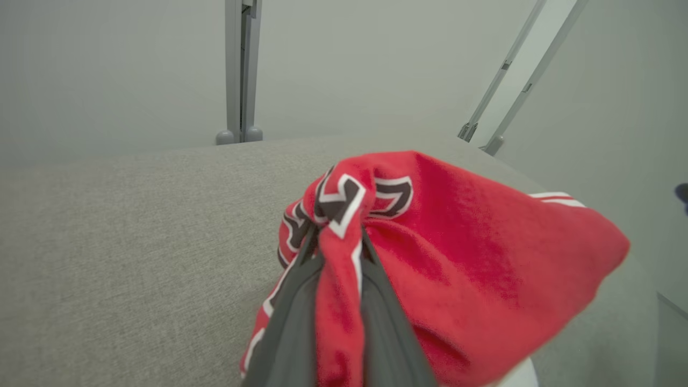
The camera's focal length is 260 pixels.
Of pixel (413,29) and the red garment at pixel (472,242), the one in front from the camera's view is the red garment at pixel (472,242).
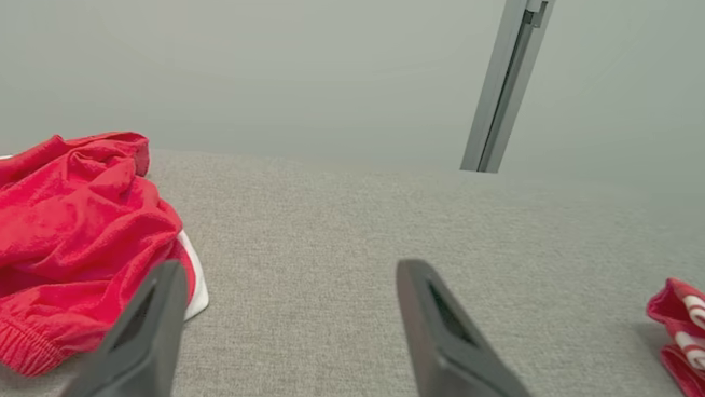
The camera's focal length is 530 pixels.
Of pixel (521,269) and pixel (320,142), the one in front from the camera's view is pixel (521,269).
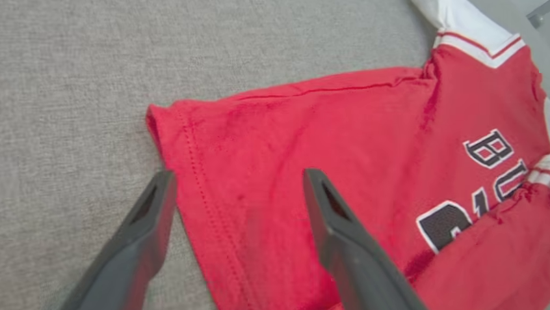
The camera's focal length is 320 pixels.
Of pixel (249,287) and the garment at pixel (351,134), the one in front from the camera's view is pixel (249,287).
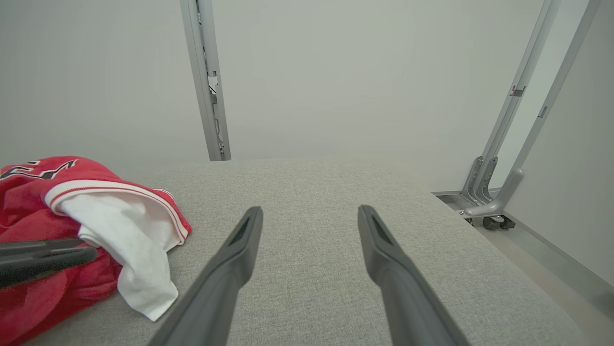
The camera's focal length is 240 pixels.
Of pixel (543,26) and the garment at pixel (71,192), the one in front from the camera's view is the garment at pixel (71,192).
